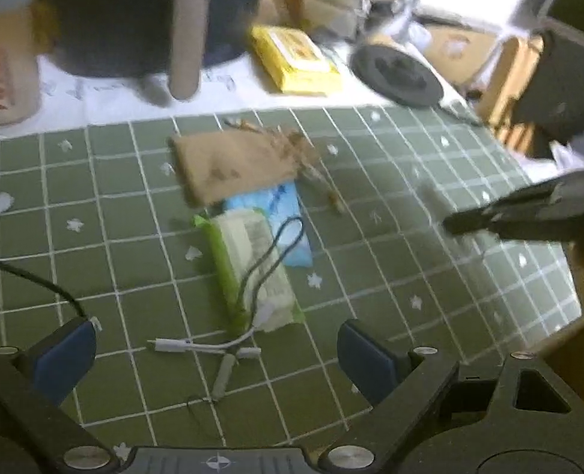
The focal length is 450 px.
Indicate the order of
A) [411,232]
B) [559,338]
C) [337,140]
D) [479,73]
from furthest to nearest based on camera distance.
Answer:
[479,73] → [337,140] → [411,232] → [559,338]

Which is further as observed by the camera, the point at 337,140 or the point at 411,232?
the point at 337,140

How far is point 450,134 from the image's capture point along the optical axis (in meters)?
0.608

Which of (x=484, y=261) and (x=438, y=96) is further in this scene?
(x=438, y=96)

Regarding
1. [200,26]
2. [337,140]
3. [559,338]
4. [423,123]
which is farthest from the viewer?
[423,123]

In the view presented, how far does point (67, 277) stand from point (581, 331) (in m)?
0.398

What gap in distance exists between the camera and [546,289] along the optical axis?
1.626ft

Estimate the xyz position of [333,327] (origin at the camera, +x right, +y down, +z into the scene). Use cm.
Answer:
(3.7, 7.7, 38.0)

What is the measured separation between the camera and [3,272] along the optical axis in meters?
0.308

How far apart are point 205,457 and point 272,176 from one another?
1.221ft

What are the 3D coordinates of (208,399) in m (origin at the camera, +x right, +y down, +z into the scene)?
(-0.059, 0.121, 0.313)

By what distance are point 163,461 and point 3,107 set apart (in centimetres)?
42.1

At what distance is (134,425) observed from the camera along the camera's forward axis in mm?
284

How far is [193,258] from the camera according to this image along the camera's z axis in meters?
0.374

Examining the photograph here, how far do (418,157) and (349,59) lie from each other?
19.7cm

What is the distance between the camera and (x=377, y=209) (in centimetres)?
47.4

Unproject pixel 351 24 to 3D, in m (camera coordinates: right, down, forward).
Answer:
(0.094, -0.298, 0.582)

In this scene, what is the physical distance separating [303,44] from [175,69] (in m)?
0.219

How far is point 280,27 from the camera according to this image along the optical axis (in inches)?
24.98

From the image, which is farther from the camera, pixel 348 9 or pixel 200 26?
pixel 348 9

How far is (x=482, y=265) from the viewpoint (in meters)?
0.480

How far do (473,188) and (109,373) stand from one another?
0.478m

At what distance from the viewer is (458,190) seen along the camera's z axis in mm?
540
